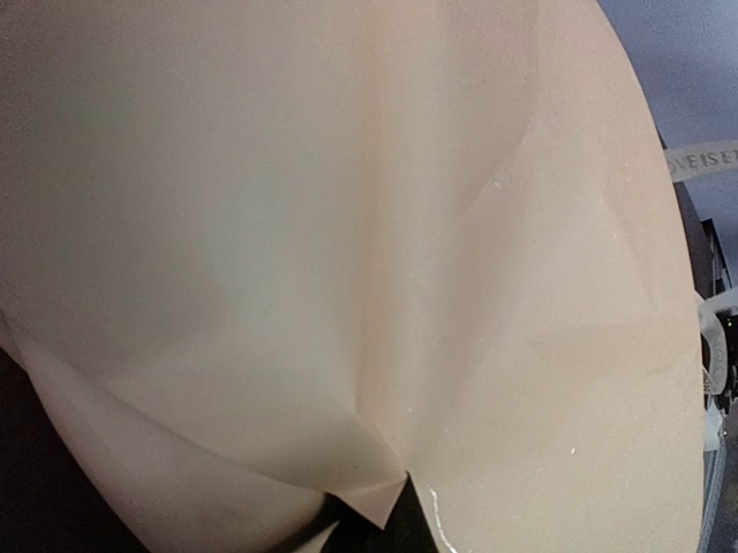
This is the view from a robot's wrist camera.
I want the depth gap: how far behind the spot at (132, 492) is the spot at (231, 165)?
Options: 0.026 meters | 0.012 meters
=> 0.026 meters
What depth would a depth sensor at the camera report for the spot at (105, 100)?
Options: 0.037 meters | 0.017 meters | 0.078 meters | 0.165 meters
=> 0.078 meters
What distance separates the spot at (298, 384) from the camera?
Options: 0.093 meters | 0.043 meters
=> 0.093 meters
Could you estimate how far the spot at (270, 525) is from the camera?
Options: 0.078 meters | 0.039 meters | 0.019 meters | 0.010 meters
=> 0.078 meters
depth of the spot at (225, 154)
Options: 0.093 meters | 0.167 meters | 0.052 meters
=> 0.093 meters
